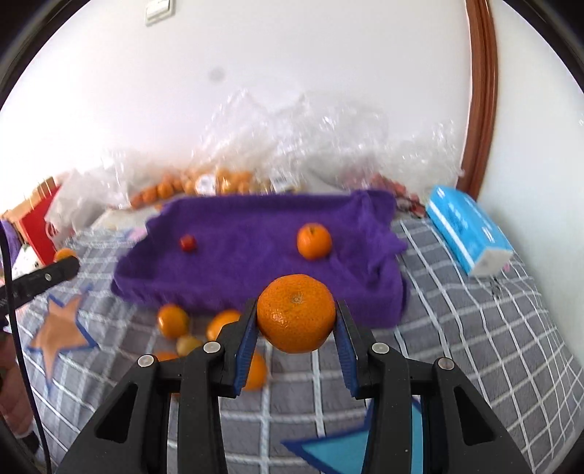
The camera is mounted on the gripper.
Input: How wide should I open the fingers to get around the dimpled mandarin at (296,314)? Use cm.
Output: 3.7 cm
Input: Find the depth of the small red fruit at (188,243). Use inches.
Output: 11.2 in
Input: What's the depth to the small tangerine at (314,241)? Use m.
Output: 0.263 m
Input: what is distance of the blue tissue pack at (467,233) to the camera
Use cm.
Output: 24.3 cm
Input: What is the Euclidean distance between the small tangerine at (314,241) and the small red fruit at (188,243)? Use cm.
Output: 17.0 cm
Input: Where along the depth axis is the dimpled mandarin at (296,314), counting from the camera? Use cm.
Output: 9.6 cm
